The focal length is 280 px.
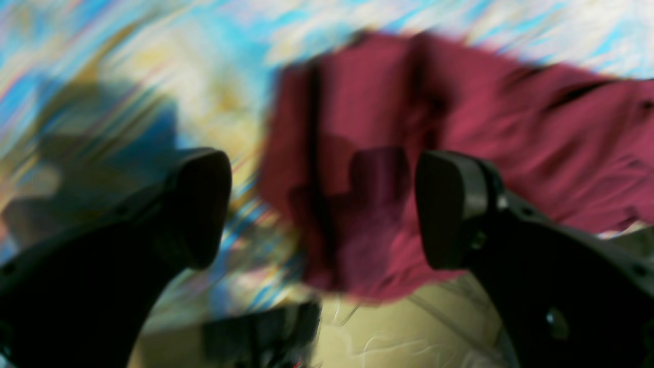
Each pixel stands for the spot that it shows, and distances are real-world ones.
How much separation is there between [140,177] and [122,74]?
0.134 feet

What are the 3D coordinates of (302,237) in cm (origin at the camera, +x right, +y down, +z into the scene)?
(-1.5, 2.6, 14.1)

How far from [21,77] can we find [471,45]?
0.193 meters

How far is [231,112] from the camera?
0.120 m

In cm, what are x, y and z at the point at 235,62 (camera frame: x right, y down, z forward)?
(-4.0, -5.2, 11.4)

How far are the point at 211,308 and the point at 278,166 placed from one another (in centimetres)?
8.4

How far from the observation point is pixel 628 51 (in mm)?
197

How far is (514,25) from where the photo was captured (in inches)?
6.07

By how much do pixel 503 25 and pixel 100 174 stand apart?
210 mm

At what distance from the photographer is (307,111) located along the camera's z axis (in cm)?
13.0

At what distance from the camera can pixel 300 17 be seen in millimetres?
117

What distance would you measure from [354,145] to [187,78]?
0.073 m

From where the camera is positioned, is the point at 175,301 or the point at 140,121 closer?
the point at 140,121

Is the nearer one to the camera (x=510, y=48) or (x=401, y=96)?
(x=401, y=96)

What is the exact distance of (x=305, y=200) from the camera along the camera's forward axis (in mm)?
132

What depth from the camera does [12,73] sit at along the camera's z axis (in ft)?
0.304

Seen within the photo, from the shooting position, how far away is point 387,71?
0.117 m

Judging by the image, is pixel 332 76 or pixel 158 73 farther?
pixel 332 76

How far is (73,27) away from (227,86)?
52mm

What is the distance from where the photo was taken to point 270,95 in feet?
0.403

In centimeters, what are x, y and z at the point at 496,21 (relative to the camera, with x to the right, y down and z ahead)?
(8.9, -9.0, 14.9)
